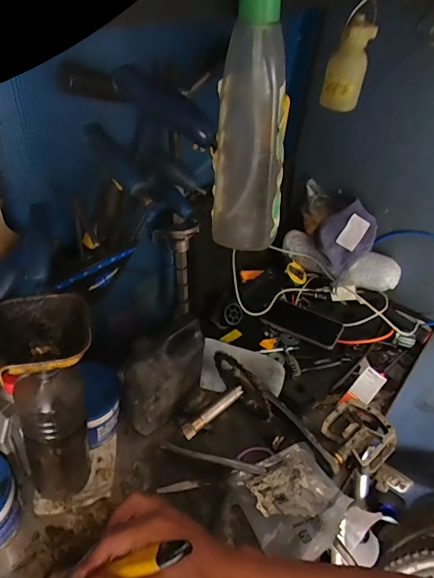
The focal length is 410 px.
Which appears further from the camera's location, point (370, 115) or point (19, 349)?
point (370, 115)

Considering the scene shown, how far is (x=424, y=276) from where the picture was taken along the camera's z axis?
852mm

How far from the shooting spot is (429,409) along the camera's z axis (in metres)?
1.019

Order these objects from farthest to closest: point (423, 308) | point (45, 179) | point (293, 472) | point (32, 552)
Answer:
point (423, 308) → point (293, 472) → point (32, 552) → point (45, 179)

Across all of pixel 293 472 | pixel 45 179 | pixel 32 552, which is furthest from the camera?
pixel 293 472

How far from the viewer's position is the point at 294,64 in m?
0.805

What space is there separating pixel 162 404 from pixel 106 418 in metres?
0.083

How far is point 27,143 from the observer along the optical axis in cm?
43.5

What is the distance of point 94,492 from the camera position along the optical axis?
58.7 cm

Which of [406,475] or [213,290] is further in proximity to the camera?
[406,475]

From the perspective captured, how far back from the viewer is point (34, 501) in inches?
22.58

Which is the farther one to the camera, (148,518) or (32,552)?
(32,552)

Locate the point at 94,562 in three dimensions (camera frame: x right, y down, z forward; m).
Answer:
(-0.115, 0.257, 0.384)

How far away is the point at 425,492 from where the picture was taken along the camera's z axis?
3.779ft

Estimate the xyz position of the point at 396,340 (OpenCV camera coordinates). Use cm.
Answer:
(36.2, 10.3, 82.8)

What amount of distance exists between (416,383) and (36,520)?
0.870 meters

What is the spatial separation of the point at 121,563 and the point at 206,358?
0.379 m

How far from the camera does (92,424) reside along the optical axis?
1.956 ft

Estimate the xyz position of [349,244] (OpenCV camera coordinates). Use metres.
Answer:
(0.276, -0.093, 0.853)

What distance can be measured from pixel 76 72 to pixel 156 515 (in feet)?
1.451

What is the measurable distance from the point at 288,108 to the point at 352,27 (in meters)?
0.388

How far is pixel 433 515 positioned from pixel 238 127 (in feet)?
3.312

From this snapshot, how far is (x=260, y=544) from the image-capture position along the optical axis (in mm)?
546
